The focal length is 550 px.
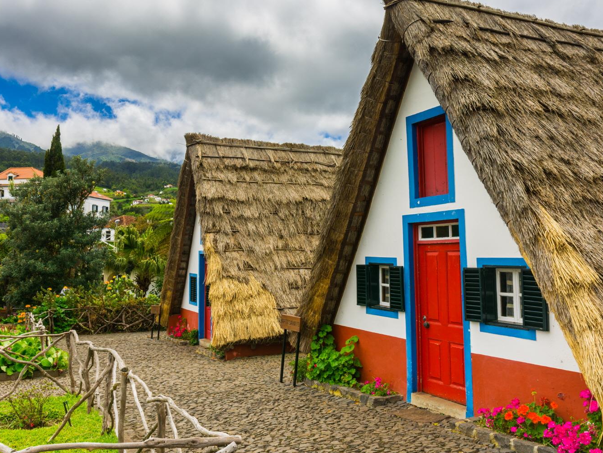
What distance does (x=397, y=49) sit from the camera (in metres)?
7.94

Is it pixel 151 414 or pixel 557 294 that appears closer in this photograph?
pixel 557 294

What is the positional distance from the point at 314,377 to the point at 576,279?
5.29 meters

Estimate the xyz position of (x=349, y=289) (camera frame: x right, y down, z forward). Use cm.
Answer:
(80, 106, 934)

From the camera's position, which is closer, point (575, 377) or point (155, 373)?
point (575, 377)

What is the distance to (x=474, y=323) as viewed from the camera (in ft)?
22.9

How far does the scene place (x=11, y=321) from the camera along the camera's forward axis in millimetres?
17572

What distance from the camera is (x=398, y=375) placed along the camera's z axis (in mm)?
8263

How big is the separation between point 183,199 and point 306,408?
8856 millimetres

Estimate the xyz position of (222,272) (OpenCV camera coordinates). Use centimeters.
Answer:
(-176, 101, 1224)

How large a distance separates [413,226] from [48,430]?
220 inches

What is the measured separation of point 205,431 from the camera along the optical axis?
3.94 metres

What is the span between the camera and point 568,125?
21.9 feet

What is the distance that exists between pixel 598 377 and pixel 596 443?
34.4 inches

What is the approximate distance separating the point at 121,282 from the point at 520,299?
15476mm

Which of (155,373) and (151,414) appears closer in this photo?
(151,414)

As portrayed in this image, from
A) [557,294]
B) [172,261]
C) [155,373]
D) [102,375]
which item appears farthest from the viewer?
[172,261]

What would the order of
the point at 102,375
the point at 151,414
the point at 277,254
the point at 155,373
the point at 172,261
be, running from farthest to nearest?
the point at 172,261, the point at 277,254, the point at 155,373, the point at 151,414, the point at 102,375

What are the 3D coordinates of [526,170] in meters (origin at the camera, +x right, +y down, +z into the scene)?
(2.35, -0.59, 5.79)

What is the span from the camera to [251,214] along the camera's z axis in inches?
527

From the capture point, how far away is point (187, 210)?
50.8ft

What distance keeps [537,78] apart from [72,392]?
7994 millimetres

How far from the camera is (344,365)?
9.03m
